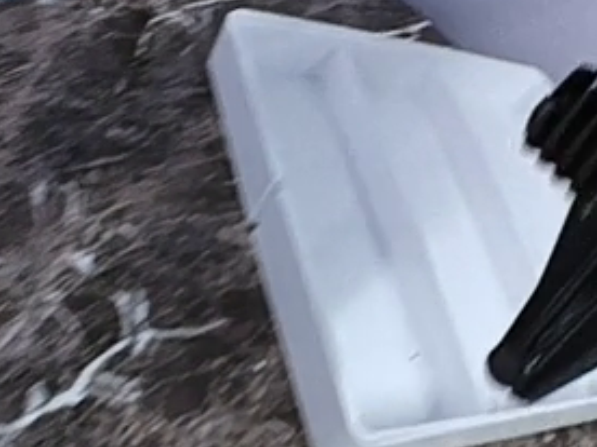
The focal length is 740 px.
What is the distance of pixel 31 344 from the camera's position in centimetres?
31.3

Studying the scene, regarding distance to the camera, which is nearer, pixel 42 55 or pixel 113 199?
pixel 113 199

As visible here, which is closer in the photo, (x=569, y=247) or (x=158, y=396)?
(x=569, y=247)

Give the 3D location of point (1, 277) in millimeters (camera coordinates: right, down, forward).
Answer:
(-138, 22, 325)

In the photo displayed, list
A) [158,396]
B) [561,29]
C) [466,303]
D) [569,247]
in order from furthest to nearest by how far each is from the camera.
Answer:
[561,29]
[466,303]
[158,396]
[569,247]

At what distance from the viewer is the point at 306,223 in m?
0.414

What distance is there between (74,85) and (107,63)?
29mm

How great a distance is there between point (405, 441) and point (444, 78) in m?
0.290

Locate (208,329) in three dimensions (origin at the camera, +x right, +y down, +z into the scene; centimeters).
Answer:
(-4.4, 5.1, 35.6)

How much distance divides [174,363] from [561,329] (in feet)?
0.602

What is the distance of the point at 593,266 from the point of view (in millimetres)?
216

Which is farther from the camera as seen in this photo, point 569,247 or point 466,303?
point 466,303

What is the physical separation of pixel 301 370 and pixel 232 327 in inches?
1.63

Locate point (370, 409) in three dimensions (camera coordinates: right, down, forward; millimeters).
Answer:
(36, 93, 362)

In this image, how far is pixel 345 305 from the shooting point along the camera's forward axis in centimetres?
39.3

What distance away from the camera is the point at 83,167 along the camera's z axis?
15.03 inches

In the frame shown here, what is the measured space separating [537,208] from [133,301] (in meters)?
0.293

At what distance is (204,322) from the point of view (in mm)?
356

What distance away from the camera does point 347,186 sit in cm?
44.6

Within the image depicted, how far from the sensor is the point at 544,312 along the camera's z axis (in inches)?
8.91

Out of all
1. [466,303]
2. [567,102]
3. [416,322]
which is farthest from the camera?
[466,303]

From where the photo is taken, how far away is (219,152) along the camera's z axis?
0.426 metres
